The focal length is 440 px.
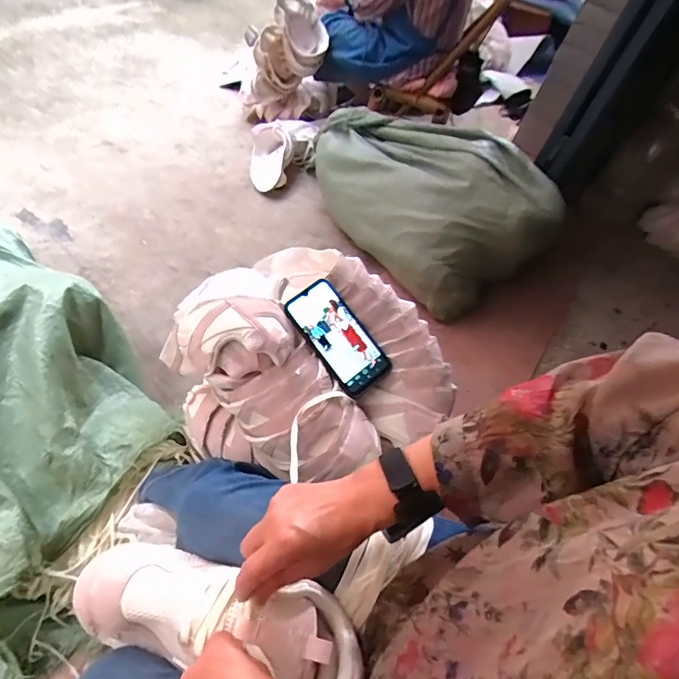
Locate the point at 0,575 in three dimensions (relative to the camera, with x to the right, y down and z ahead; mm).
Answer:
(-457, 319, 600)

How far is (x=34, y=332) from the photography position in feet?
2.467

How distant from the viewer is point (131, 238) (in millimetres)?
1324

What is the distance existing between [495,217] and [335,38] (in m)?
0.998

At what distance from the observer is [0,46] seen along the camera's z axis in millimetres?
2045

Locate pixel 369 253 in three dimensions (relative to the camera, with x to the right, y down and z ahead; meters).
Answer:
(0.094, -0.264, 1.372)

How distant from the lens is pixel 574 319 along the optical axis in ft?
4.527

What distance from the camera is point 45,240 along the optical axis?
1.277 m

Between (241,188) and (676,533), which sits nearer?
(676,533)

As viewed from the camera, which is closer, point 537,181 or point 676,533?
point 676,533

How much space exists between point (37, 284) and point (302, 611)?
747 millimetres

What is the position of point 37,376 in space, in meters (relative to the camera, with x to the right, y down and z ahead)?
(-0.503, 0.061, 0.741)

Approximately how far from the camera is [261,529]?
35.5 cm

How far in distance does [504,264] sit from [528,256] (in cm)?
7.0

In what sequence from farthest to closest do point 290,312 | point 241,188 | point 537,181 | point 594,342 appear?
point 241,188 → point 594,342 → point 537,181 → point 290,312

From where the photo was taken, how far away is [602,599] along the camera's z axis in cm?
20.8

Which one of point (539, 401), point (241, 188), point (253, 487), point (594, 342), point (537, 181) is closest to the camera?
point (539, 401)

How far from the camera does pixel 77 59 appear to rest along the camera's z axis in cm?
204.4

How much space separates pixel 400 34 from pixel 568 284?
1.047 m

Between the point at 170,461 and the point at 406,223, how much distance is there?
2.667 ft

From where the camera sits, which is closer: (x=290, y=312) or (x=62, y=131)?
(x=290, y=312)

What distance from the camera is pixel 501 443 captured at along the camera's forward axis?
33.9cm

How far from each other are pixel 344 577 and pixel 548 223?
1068 millimetres
